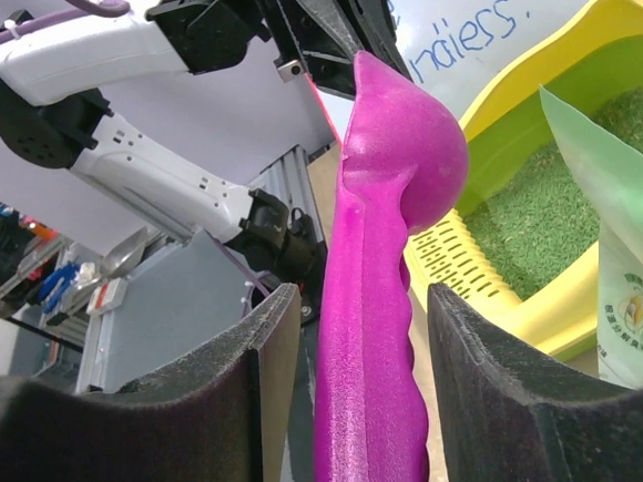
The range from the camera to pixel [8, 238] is 68 in.
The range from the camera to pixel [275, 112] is 35 in.
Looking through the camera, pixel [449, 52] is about 25 in away.
